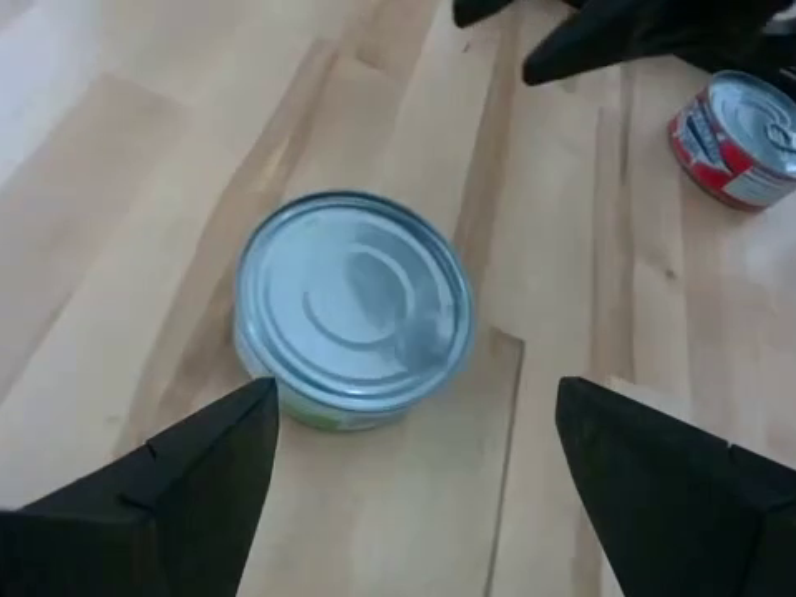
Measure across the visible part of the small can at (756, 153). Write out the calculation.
Real size ≈ 7.8 cm
Edges: (698, 95), (793, 190)
Apparent size = sqrt((793 - 698)^2 + (190 - 95)^2) = 134 px
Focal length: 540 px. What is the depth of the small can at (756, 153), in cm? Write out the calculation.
Depth = focal length * real size / apparent size = 540 * 7.8 / 134 = 31.4 cm
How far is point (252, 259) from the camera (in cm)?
18.2
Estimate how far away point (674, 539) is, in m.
0.07
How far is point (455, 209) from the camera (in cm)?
26.2
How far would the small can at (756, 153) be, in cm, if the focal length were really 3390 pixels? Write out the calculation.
Depth = focal length * real size / apparent size = 3390 * 7.8 / 134 = 197.3 cm
